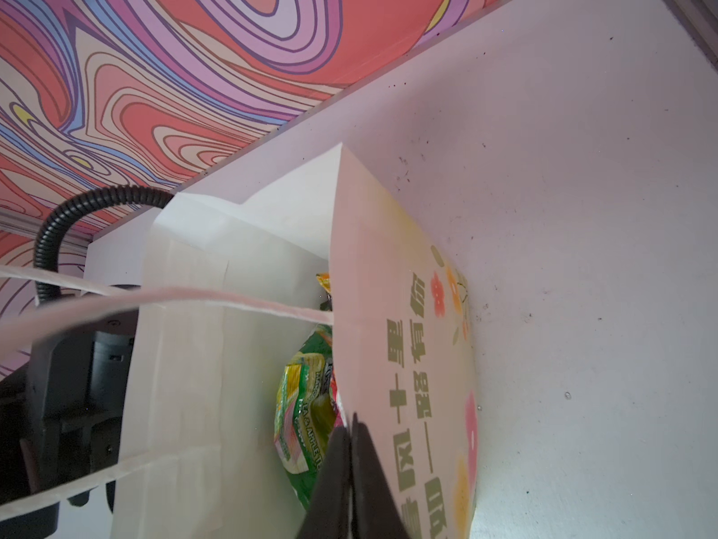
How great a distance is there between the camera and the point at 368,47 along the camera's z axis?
0.470 m

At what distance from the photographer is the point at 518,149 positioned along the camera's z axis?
1.180 feet

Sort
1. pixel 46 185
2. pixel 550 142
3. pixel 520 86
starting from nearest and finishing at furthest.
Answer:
pixel 550 142
pixel 520 86
pixel 46 185

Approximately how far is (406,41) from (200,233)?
45.5 cm

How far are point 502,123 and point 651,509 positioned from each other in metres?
0.369

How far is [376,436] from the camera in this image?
4.10 inches

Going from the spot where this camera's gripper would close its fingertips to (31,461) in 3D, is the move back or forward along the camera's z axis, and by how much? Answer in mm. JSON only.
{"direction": "forward", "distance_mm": 66}

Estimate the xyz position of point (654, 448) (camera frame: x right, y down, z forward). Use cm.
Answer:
(23.9, 13.5, 25.7)

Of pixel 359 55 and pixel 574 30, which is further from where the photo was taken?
pixel 359 55

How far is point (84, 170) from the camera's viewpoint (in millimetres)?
585

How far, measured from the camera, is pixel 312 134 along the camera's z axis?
505 mm

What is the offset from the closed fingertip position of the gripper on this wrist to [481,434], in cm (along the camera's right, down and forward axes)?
(12.6, 10.3, 21.1)

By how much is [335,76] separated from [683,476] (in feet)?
1.955

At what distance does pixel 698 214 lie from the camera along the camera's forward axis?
282 mm

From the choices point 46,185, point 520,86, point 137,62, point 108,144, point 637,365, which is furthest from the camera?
point 46,185

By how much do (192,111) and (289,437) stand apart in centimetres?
54.2

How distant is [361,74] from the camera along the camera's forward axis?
50.3cm

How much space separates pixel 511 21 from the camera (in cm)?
40.4

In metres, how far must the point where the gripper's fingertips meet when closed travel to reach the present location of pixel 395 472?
0.031

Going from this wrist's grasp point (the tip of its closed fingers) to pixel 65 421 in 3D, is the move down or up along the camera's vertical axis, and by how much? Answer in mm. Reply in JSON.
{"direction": "down", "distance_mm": 30}

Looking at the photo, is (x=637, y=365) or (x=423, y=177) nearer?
(x=637, y=365)

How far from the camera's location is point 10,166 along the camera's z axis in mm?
551

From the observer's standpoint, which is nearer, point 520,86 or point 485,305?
point 485,305

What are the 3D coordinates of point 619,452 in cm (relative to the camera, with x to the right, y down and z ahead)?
(21.8, 14.4, 26.4)

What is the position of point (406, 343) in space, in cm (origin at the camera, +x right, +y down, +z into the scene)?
(2.2, 3.3, 14.5)

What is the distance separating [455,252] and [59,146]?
71.6 centimetres

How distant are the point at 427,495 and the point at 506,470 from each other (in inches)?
8.34
